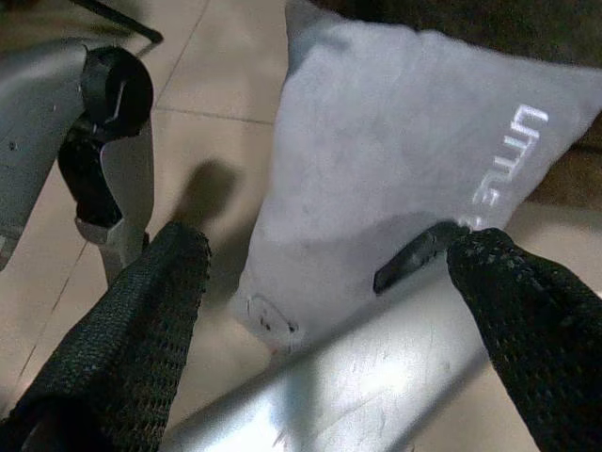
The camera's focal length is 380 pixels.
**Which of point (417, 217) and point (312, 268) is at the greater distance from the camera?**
point (312, 268)

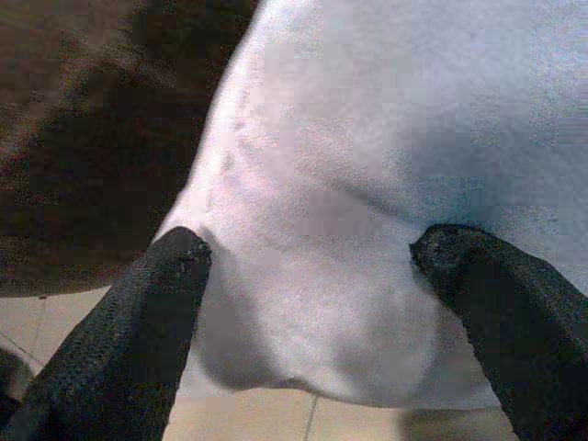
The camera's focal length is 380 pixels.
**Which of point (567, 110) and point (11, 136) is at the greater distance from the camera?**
point (11, 136)

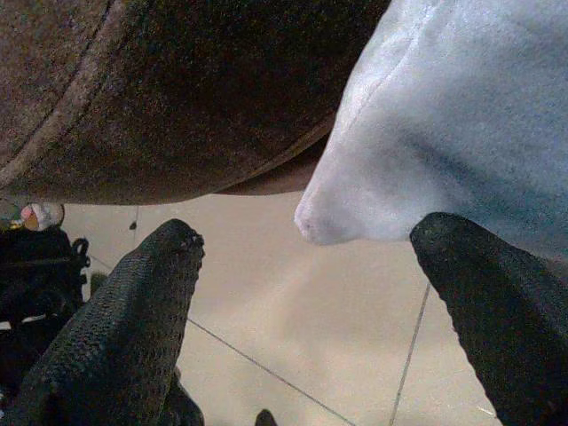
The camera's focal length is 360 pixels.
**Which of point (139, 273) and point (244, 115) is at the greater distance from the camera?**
point (244, 115)

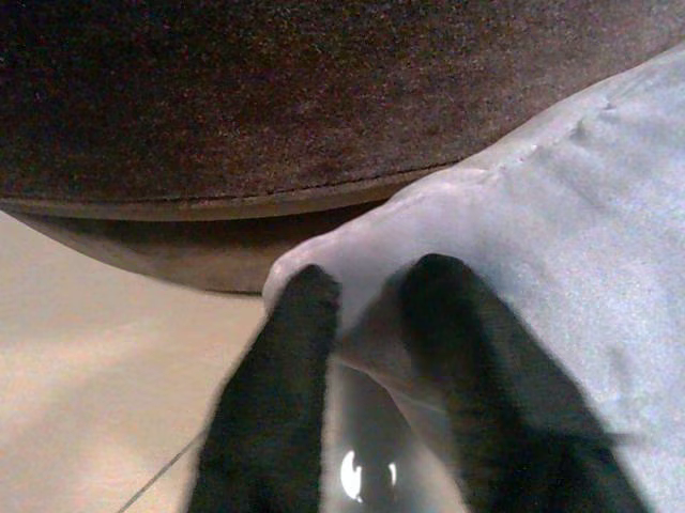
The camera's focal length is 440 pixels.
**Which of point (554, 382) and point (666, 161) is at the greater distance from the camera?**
point (666, 161)

